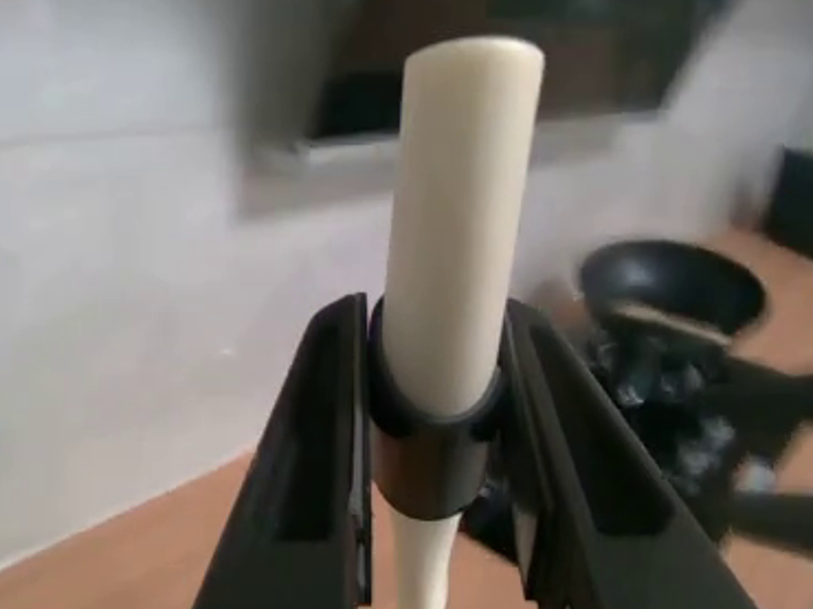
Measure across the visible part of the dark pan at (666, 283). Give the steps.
Real size ≈ 25.3 cm
Edges: (578, 275), (766, 294)
Apparent size = √((766 - 578)² + (294 - 275)²) = 189 px
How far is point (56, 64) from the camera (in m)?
0.58
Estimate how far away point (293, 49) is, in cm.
68.8
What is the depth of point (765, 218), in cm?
154.2
